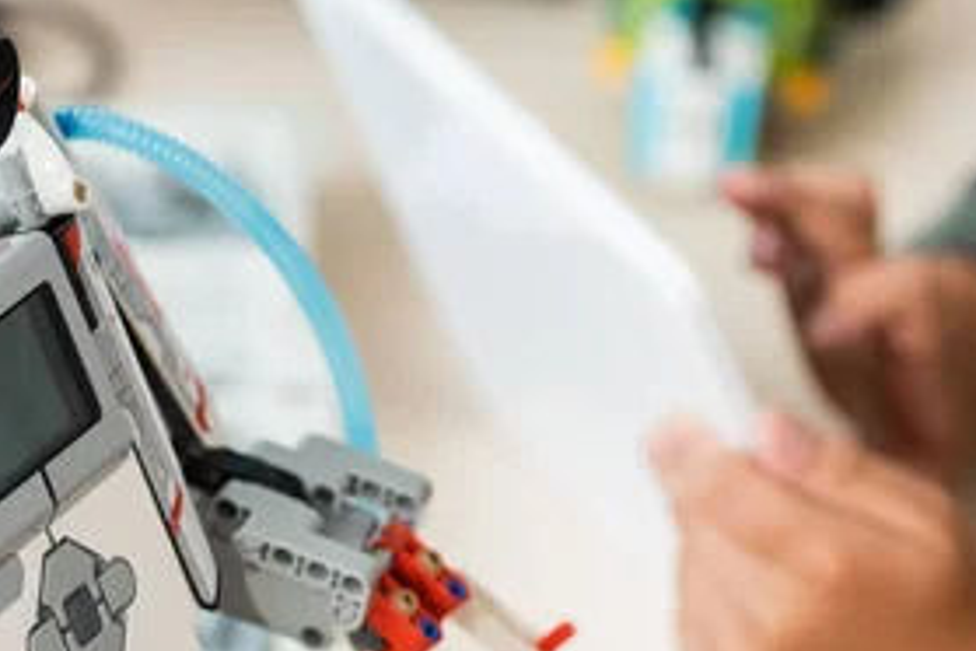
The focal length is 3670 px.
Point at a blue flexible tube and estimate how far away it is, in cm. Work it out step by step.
Position in the image: (264, 239)
Edges: (92, 103), (376, 449)
Size in pixels = √((376 − 92)² + (449 − 103)²) = 448 px
True size ≈ 12.0 cm
Distance = focal length × true size ÷ size in pixels = 3670 × 12.0 ÷ 448 = 98.3 cm
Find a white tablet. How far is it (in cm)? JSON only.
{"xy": [515, 243], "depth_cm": 120.9}
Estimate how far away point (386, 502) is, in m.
0.984
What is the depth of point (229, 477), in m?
0.981
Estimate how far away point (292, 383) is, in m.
1.269
